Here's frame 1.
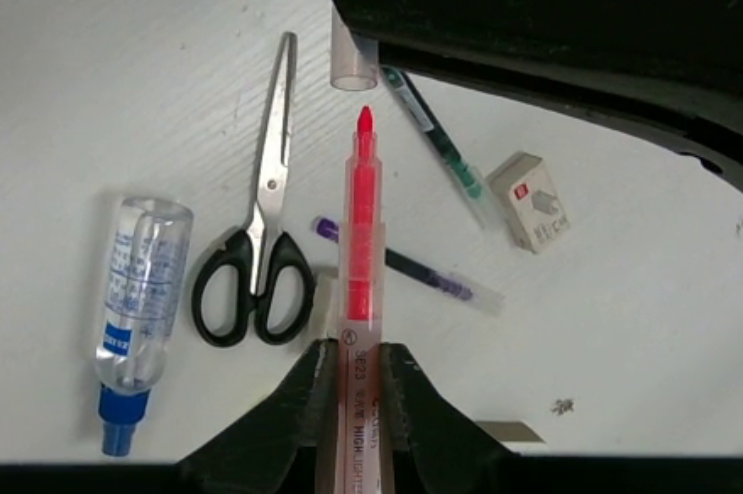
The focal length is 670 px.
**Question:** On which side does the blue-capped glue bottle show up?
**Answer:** Left.

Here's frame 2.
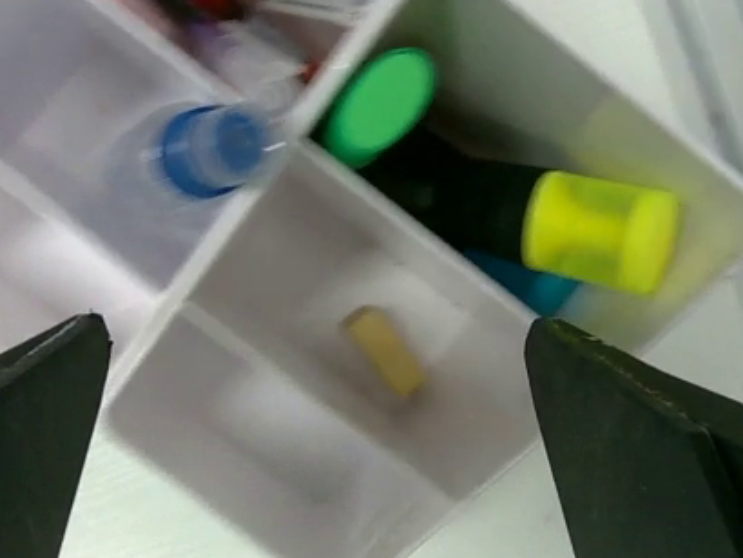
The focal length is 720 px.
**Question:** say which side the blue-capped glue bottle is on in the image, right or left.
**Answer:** Left.

